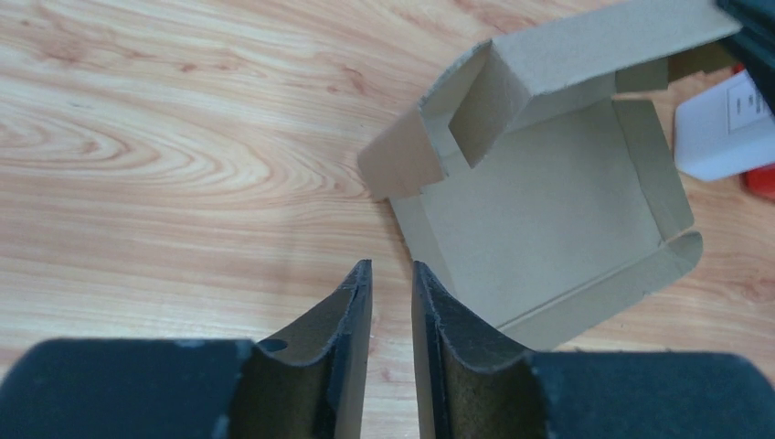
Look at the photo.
Would turning the camera left reduce the error in centring the white bottle located at (725,121)?
=> no
Going to the white bottle located at (725,121) and then back again, does the gripper move rightward first, in the camera's view?
=> yes
